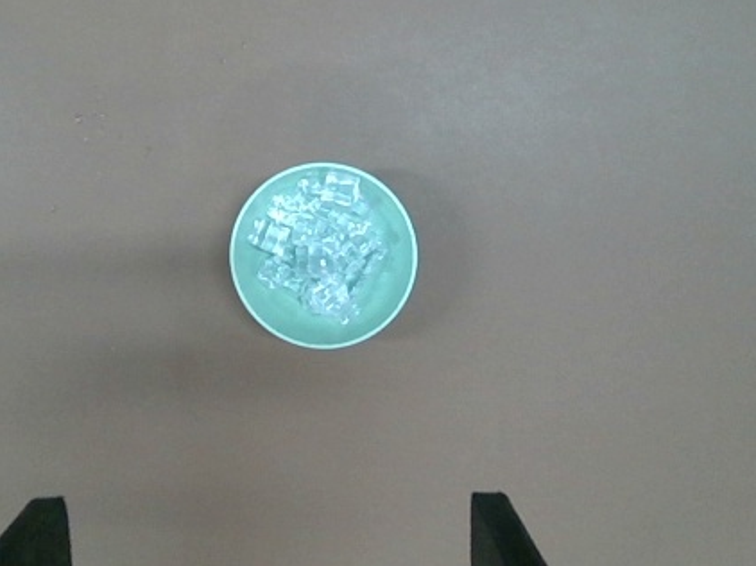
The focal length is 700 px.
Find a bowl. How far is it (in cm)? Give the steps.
Location: (395, 292)
Edges: (230, 256), (418, 256)
Span in pixels = 418 - 230 = 188 px
True span ≈ 13.6 cm
Depth = focal length * true span / span in pixels = 700 * 13.6 / 188 = 50.6 cm
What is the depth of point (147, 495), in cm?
59.0
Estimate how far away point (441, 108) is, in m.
0.527
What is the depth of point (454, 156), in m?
0.531
